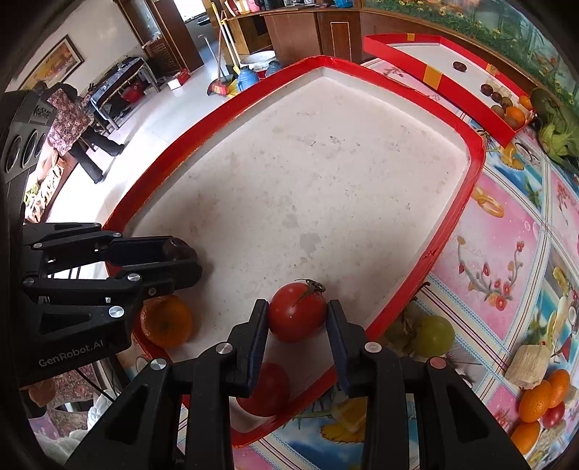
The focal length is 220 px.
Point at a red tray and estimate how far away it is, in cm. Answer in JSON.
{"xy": [467, 188], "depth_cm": 12.1}
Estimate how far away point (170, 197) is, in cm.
17.3
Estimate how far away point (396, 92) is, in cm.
16.5
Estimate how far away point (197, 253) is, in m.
0.152
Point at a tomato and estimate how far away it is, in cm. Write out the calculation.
Position in the image: (297, 312)
Edge pixels: (297, 280), (297, 342)
Apparent size = 342 - 280 = 62 px
True size ~ 3.2 cm
Depth = focal length * true size / apparent size = 220 * 3.2 / 62 = 11.4 cm
